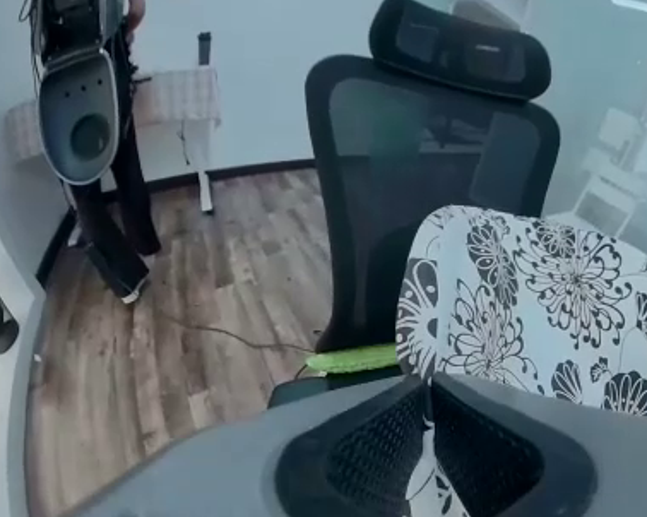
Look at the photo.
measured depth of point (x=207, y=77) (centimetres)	125.3
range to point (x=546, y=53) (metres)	0.275
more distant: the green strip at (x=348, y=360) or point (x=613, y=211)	point (x=613, y=211)
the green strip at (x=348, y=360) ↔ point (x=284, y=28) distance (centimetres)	207.8
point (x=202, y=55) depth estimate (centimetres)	146.0
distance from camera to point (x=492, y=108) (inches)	13.9
